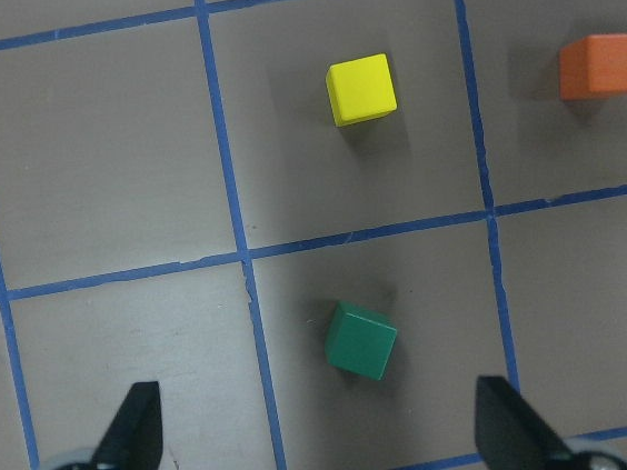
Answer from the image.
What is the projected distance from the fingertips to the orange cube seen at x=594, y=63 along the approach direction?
It's 0.301 metres.
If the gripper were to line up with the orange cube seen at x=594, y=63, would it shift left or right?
Right!
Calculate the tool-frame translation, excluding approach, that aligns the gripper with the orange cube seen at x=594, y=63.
It's 0.266 metres right and 0.149 metres up in the gripper's frame.
